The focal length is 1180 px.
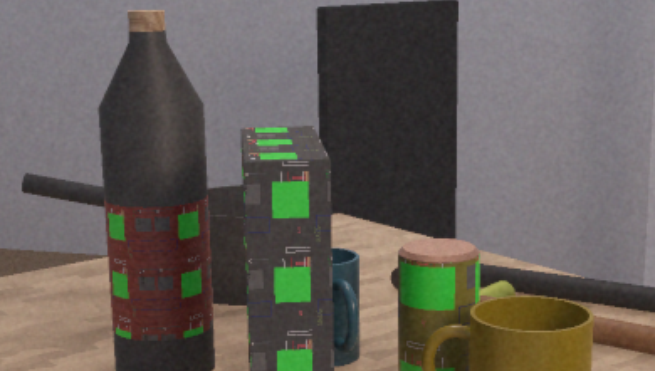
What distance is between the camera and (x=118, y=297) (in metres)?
0.994

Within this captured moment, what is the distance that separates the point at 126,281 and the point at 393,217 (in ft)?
5.994

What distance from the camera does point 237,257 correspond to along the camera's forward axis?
120.7 cm

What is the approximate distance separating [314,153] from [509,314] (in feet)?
0.713

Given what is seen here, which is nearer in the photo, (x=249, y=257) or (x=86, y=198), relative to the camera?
(x=249, y=257)

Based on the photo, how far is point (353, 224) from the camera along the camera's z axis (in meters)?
1.574

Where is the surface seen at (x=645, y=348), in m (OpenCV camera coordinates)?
(0.282, 0.144, 1.041)

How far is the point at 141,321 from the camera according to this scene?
98.5 centimetres

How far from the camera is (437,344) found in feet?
2.932

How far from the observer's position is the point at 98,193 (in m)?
1.279

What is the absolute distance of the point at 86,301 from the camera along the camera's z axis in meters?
1.243

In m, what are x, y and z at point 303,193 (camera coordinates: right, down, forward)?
(-0.017, 0.006, 0.818)

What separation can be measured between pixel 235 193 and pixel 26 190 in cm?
23.5

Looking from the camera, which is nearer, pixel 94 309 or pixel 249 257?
pixel 249 257

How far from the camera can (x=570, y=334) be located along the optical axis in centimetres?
84.7

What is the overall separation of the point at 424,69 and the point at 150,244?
186.6 cm
